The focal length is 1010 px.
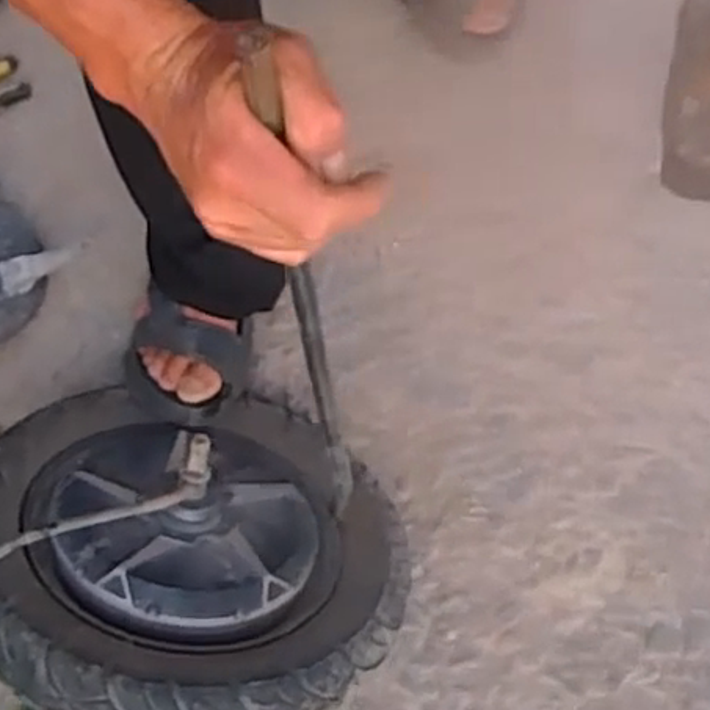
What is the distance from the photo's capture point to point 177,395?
0.954 m

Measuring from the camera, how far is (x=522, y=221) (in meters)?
1.129

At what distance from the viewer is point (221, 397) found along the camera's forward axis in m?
0.967

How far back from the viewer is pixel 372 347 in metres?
1.064

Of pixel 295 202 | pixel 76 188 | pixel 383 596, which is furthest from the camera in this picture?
pixel 76 188

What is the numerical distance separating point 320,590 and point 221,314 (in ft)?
1.023

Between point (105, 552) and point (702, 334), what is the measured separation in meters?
0.668

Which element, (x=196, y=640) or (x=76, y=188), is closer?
(x=196, y=640)

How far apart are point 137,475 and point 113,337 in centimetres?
26.5

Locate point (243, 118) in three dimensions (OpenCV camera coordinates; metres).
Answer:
(-0.048, -0.097, 0.435)

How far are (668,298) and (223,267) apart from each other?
0.478 metres

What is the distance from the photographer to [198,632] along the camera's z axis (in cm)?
74.0

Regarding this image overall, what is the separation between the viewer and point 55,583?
2.437ft

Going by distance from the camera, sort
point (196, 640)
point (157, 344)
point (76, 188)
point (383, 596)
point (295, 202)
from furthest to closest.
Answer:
point (76, 188)
point (157, 344)
point (383, 596)
point (196, 640)
point (295, 202)

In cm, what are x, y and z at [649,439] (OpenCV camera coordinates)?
(29.4, 8.9, 106.0)

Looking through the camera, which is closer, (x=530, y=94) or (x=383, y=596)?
(x=383, y=596)

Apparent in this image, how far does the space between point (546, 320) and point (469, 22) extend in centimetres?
34.5

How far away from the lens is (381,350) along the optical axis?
106.5 centimetres

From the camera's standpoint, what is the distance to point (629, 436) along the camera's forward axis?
3.484ft

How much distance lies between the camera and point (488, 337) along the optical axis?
1.071m

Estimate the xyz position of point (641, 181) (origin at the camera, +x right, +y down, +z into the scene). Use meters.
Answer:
(0.301, -0.179, 1.163)

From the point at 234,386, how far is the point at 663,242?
19.17 inches
